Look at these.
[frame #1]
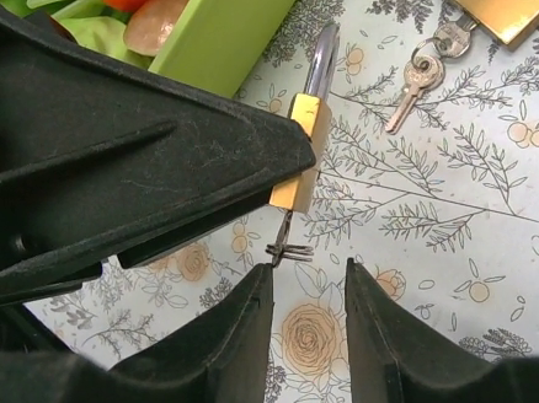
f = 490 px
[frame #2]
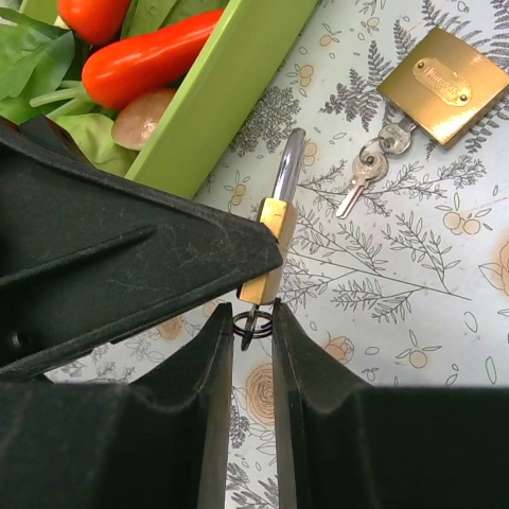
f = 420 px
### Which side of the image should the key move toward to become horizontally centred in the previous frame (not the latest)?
left

